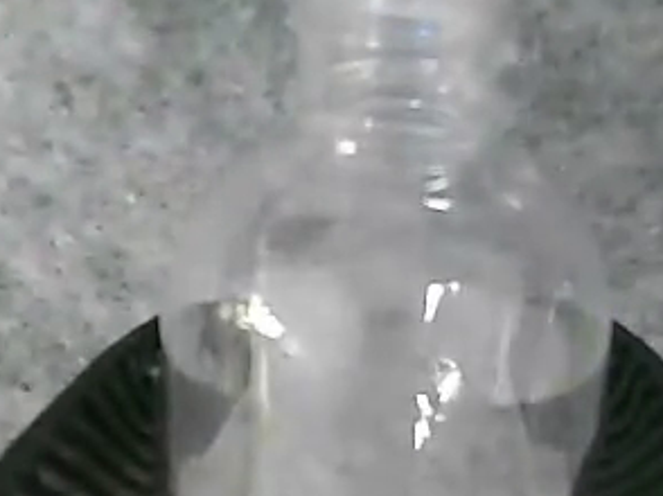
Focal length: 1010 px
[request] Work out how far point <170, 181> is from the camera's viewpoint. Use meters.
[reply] 0.124
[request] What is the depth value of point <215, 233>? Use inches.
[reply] 4.7
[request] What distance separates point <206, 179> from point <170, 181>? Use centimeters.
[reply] 0.6
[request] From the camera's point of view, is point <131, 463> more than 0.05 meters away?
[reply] Yep.
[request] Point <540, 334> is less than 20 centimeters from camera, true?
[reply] Yep.
